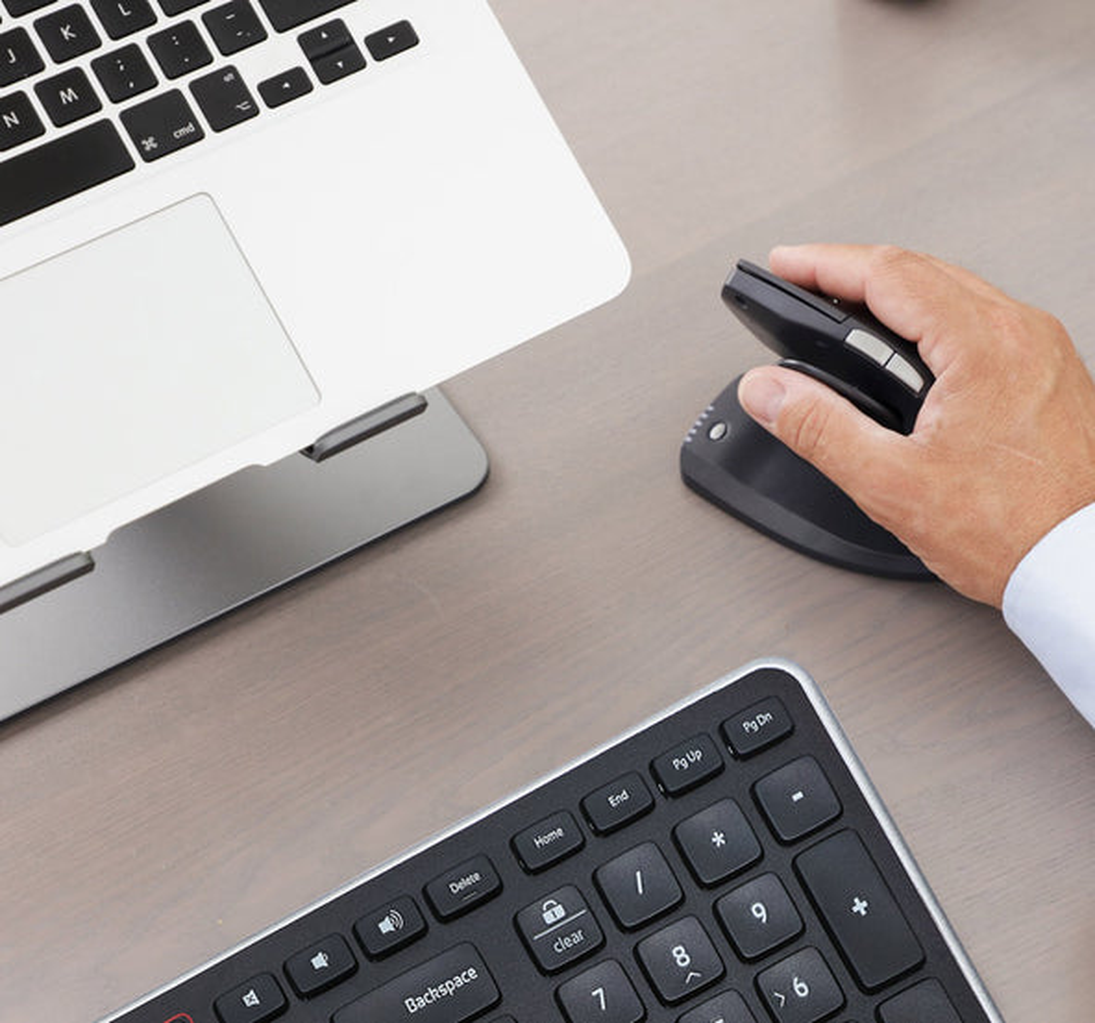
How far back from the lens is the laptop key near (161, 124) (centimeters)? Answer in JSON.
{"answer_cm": 50.3}
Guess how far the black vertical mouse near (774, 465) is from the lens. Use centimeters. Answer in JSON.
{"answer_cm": 55.4}
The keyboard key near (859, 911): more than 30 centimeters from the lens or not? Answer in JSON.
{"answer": true}
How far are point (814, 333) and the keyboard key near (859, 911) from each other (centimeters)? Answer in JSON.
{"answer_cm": 14.1}
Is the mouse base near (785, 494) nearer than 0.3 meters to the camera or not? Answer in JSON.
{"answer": false}
